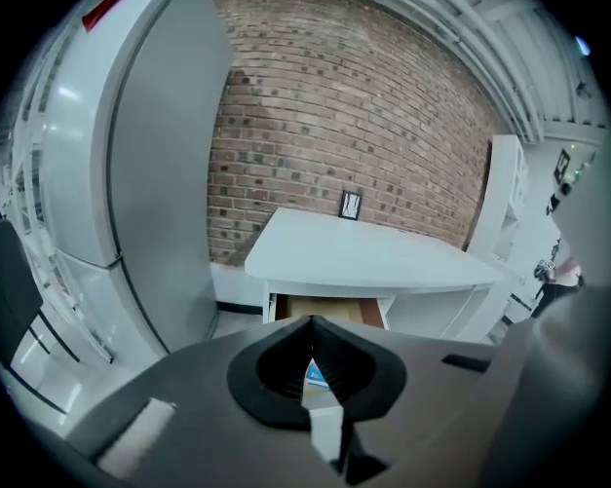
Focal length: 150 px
camera to pixel 223,325 longer than camera to pixel 307,112? Answer: Yes
From the camera, how far is pixel 197,298? Answer: 615 millimetres
Between pixel 249,248 and pixel 307,112, how far is it? Answer: 786 millimetres
How far would I have to move to get from pixel 197,298 to pixel 223,325 in a straight line? Answer: 343 millimetres
What's the depth of pixel 391,153 in this frame? Answer: 692 millimetres
